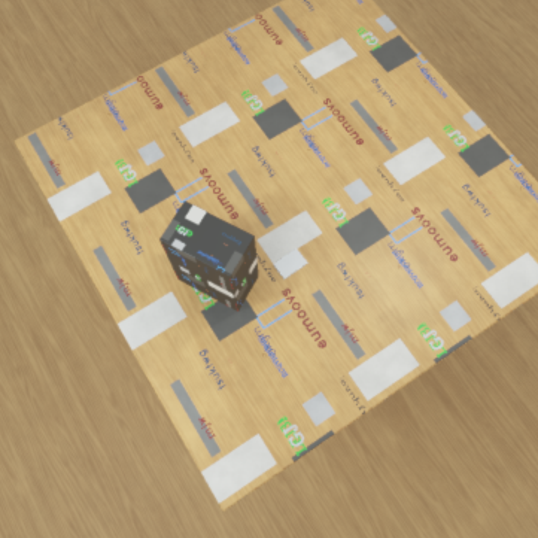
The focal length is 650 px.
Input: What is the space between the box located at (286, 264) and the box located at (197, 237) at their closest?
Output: 3.7 cm
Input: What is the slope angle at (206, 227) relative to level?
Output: 0 degrees
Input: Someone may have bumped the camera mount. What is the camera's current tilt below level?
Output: 71 degrees
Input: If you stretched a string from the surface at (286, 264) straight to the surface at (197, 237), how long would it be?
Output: 26.0 cm
